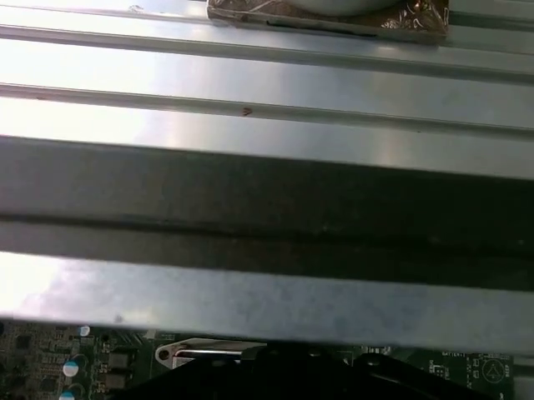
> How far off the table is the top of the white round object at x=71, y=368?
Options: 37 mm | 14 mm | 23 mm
37 mm
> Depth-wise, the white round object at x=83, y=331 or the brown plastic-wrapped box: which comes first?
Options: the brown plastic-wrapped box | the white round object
the white round object
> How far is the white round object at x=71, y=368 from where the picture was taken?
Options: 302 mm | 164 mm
164 mm
